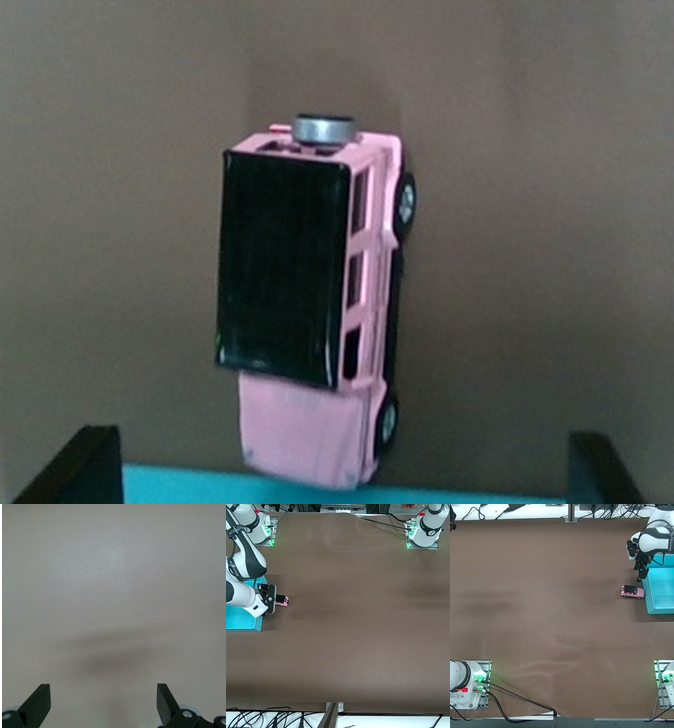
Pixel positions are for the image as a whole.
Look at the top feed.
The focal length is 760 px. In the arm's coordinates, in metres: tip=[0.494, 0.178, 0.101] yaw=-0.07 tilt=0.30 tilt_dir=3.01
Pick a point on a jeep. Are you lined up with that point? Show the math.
Jeep: pixel (317, 297)
Where the gripper would land: (450, 323)
Offset right in the picture ≈ -0.027 m
Offset up in the picture ≈ 0.019 m
Picture right, in the arm's axes = (cos(yaw), sin(yaw)) = (cos(-0.07), sin(-0.07)) = (0.998, -0.070)
Picture up, in the arm's axes = (-sin(yaw), cos(yaw)) = (0.070, 0.998)
Move = offset right × picture right + offset up × picture up = -0.027 × (0.998, -0.070) + 0.019 × (0.070, 0.998) = (-0.026, 0.021) m
Goal = tip + move = (0.494, 0.178) + (-0.026, 0.021) = (0.468, 0.199) m
Distance to move = √((-0.026)² + 0.021²) = 0.033 m
Lined up (within 0.02 m)? 0.033 ≥ 0.02, so no
